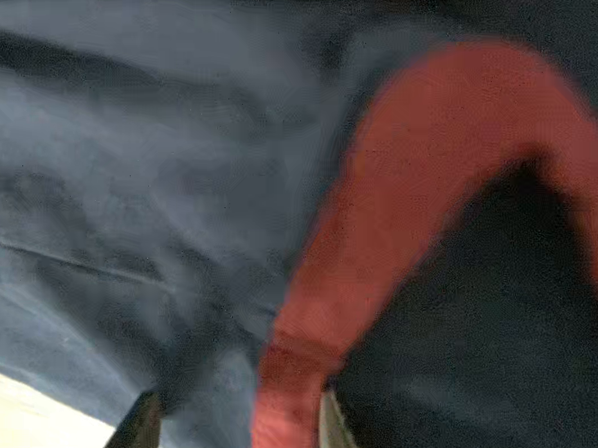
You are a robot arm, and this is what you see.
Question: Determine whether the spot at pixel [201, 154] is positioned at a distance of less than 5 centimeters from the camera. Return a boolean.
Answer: false

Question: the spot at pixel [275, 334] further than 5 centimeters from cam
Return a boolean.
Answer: true

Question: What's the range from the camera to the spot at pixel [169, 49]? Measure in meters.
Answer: Its depth is about 0.059 meters.

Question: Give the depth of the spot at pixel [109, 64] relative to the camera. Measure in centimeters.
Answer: It's roughly 6.2 centimeters from the lens.

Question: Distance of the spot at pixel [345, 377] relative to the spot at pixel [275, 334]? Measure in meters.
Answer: It comes to 0.018 meters.

